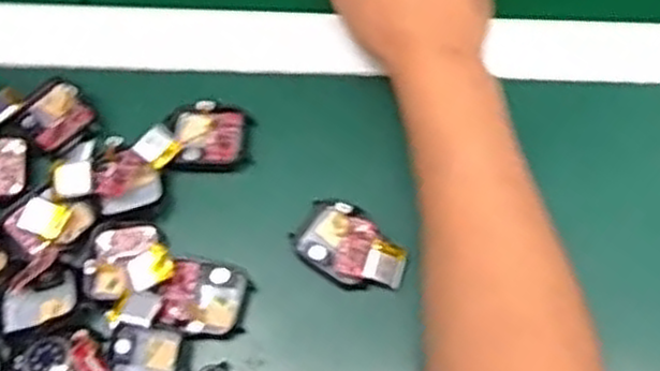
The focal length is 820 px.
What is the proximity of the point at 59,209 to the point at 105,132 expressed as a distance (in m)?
0.05

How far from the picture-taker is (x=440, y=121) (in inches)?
15.91

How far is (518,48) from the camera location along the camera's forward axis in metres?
0.47

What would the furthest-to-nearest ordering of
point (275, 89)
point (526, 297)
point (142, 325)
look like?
point (275, 89) → point (142, 325) → point (526, 297)

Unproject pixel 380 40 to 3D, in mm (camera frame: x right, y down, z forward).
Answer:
(27, -76, 432)

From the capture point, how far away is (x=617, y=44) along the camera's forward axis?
47.8cm

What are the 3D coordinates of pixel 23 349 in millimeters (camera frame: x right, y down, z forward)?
(-151, 81, 416)

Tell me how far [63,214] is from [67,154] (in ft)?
0.12

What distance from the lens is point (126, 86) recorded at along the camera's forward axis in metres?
0.47

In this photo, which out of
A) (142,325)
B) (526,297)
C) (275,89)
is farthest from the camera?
(275,89)

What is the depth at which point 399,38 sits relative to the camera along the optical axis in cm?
42.6

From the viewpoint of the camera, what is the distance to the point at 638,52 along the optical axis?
47.7 centimetres

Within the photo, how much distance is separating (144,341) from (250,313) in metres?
0.06

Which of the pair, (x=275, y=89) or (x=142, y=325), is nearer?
(x=142, y=325)

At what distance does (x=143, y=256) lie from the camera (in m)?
0.43

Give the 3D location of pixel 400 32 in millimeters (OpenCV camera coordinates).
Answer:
(37, -79, 426)

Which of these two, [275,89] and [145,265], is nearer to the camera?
[145,265]

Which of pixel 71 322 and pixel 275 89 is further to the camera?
pixel 275 89

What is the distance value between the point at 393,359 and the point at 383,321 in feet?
0.07

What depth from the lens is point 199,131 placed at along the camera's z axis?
458 millimetres

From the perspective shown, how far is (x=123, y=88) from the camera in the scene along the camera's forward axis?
0.47 metres

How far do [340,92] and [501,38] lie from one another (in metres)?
0.10

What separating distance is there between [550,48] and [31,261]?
0.31m
